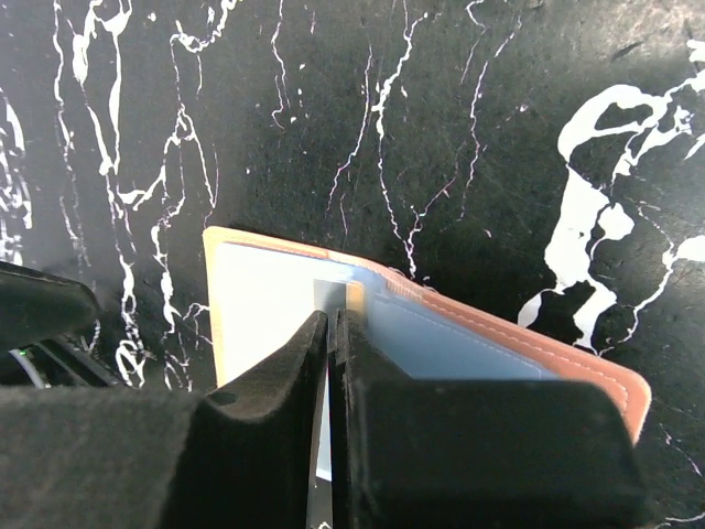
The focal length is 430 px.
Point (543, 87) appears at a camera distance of 10 cm.
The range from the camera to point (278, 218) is 16 cm.
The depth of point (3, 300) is 14 cm.
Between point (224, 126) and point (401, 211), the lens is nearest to point (401, 211).
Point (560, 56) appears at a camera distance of 10 cm.
